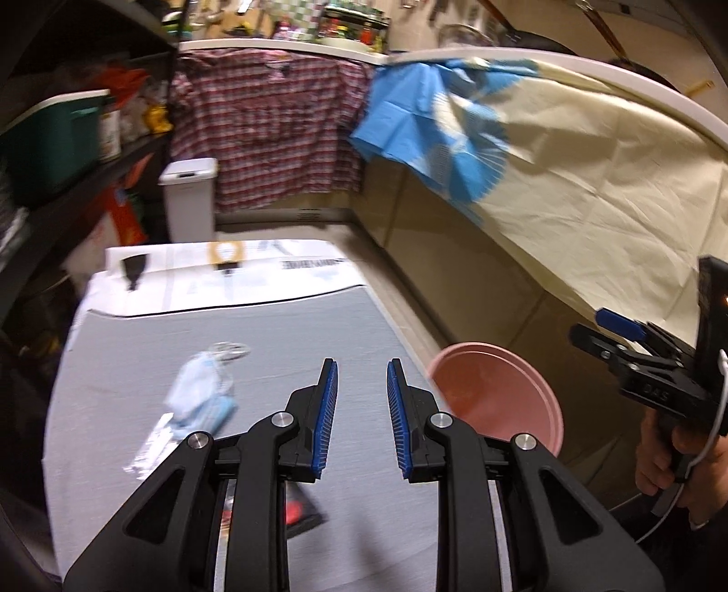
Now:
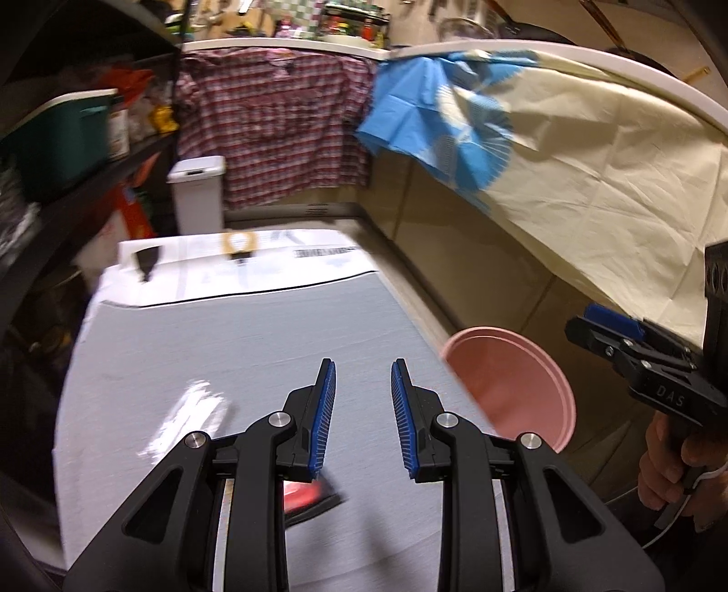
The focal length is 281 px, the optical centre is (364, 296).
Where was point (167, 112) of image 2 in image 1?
[161, 112]
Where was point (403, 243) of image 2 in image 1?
[394, 252]
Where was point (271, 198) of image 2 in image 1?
[263, 202]
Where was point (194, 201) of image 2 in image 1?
[186, 204]
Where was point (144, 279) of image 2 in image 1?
[131, 287]
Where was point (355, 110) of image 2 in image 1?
[350, 115]
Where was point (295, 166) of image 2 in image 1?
[288, 171]
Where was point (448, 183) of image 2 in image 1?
[441, 193]
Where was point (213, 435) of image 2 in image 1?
hidden
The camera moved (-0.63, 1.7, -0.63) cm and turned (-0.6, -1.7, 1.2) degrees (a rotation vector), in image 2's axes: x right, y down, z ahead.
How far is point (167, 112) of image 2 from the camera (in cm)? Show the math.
Same point in image 1: (161, 112)
Lens distortion: too large to triangulate
Depth ≈ 65.0 cm
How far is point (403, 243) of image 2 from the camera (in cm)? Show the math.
Same point in image 1: (394, 252)
Lens distortion: small
With the camera's turn undone = (394, 252) rotated by (0.6, 1.7, -1.2) degrees = (402, 248)
Shift in y = 248 - 243 = 5 px, too small to triangulate
Depth ≈ 97.3 cm
